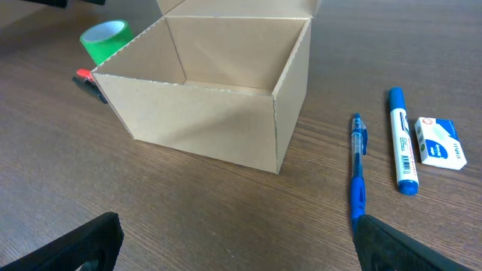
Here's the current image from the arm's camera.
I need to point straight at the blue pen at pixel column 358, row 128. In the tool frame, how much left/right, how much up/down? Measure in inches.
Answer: right by 5.1, down by 1.3
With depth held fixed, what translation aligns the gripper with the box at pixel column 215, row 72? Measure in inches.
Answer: left by 1.4, up by 0.2
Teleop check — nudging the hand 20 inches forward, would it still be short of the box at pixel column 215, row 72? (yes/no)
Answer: No.
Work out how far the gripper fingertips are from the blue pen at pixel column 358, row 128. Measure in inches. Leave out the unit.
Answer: 8.6
